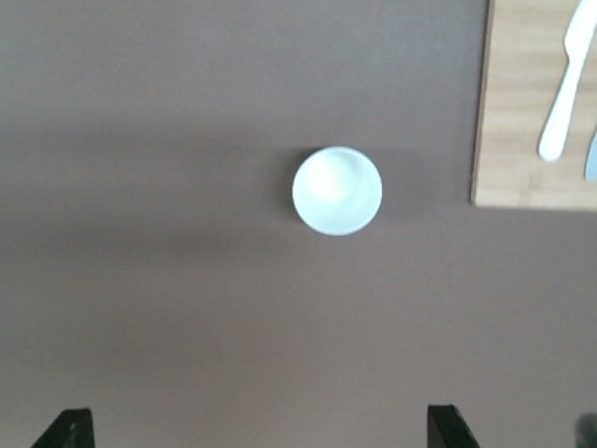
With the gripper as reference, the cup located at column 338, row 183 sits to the right.
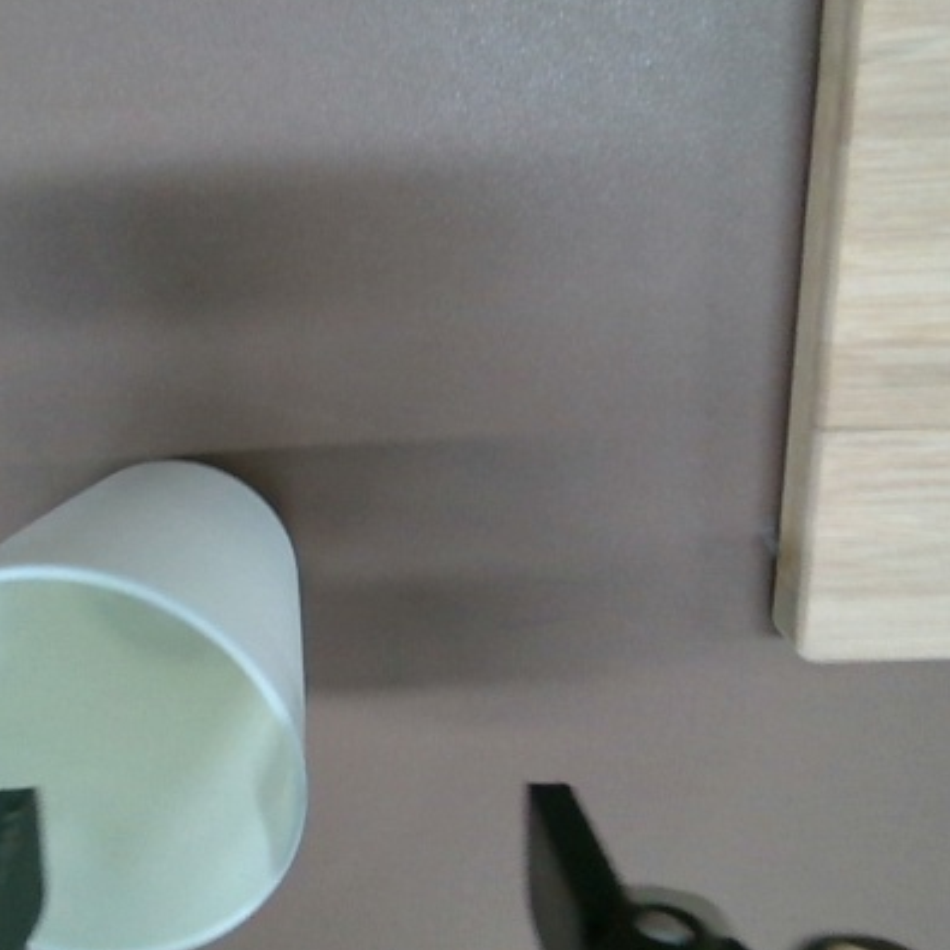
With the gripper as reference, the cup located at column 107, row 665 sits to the left.
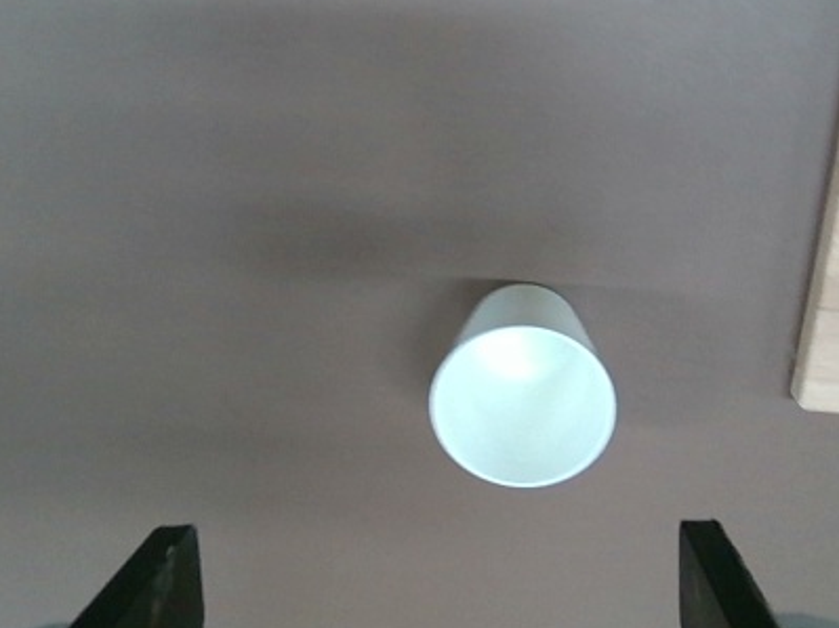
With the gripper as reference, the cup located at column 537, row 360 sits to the right.
